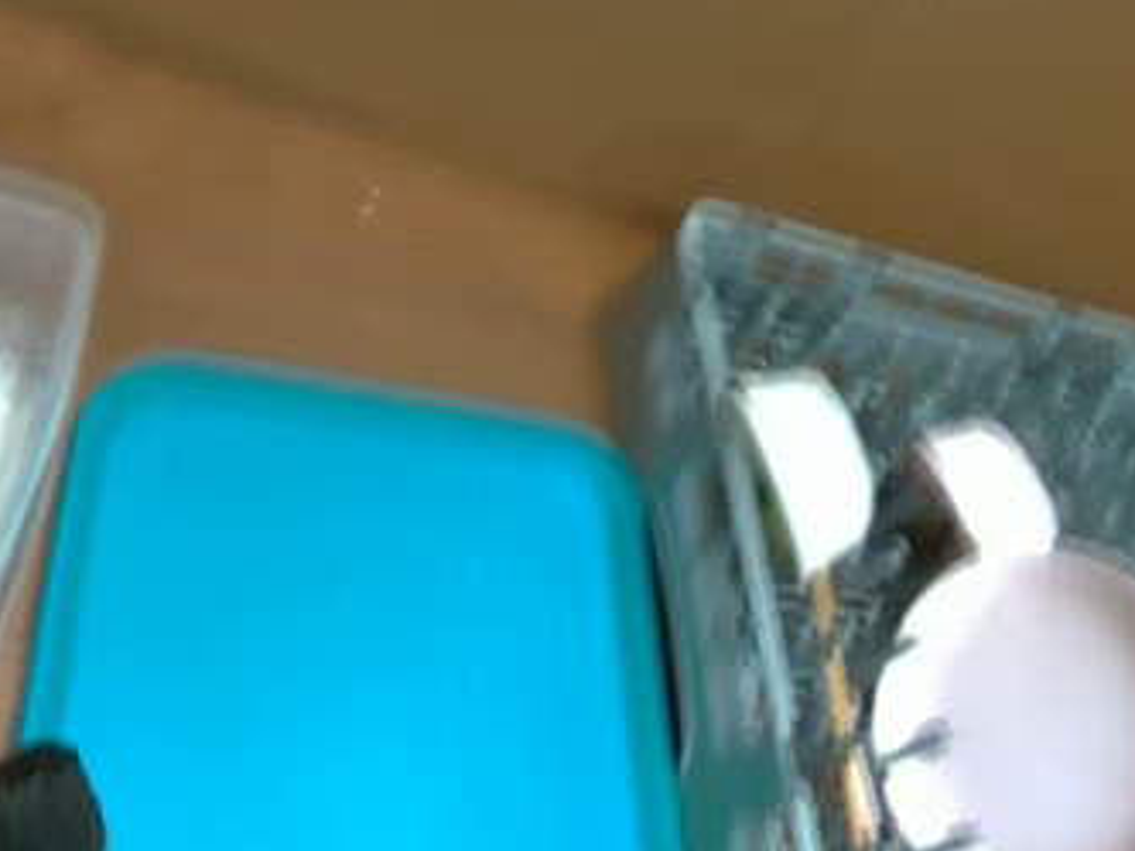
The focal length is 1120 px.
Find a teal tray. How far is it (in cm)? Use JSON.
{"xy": [346, 674], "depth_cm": 53.4}
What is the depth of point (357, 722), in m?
0.525
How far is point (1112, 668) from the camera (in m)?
0.579
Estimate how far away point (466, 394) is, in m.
0.658
